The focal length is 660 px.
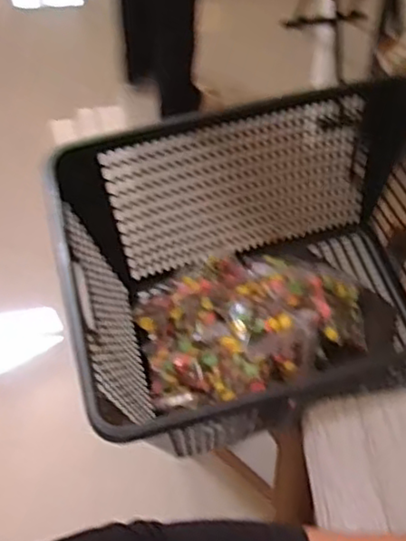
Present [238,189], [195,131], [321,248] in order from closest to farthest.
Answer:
[195,131] → [238,189] → [321,248]

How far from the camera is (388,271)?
108.3 centimetres

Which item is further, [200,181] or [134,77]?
[134,77]

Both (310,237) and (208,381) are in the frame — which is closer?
(208,381)

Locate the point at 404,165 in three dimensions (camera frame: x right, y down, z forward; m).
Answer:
(0.318, -0.166, 1.003)

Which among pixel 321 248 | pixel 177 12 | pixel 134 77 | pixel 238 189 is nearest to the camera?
pixel 238 189

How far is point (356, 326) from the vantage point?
3.449 feet

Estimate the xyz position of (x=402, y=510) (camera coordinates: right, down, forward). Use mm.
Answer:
(197, 236, 646)

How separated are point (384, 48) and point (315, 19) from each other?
78.7 cm

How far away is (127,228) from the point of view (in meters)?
1.039

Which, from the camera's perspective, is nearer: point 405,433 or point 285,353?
point 405,433

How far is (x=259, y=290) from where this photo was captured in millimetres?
1009

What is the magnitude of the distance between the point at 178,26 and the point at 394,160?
91.5 centimetres

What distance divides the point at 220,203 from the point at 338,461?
1.627 feet

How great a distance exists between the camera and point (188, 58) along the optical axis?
1.792 m

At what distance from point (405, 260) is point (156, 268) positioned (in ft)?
1.358

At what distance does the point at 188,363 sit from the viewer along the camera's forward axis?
100.2 centimetres

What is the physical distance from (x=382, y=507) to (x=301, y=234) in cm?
57.1

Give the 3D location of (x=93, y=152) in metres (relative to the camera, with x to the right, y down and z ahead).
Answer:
(-0.149, -0.163, 0.913)

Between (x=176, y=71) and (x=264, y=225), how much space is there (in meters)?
0.883

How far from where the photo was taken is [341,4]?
6.322ft

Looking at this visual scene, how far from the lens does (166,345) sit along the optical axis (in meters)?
1.040

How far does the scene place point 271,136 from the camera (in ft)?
3.195
